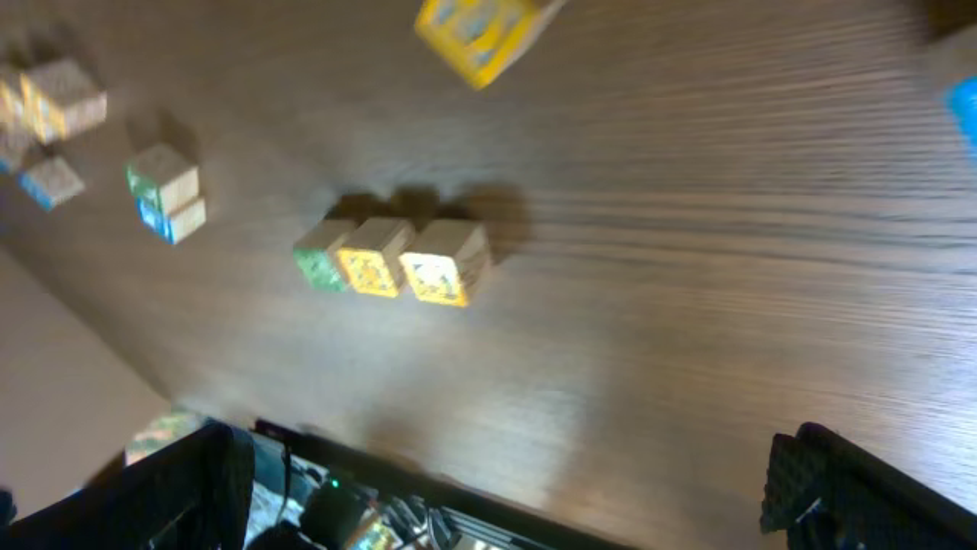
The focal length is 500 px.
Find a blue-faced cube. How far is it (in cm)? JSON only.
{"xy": [52, 184], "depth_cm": 42.8}
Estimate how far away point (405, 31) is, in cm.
19.6
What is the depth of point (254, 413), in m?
0.695
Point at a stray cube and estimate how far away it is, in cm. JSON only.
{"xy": [377, 242], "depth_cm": 25.9}
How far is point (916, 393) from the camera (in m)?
0.196
